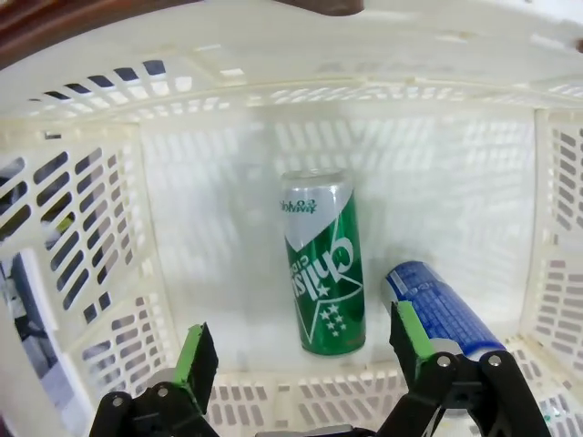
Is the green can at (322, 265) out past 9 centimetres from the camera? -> yes
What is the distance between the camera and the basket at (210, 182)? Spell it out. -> twenty-four centimetres
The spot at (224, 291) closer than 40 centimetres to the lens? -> yes
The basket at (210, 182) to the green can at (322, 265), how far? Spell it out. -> ten centimetres
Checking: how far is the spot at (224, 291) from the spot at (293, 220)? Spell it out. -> nine centimetres
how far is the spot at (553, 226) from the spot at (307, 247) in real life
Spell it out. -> twenty-three centimetres
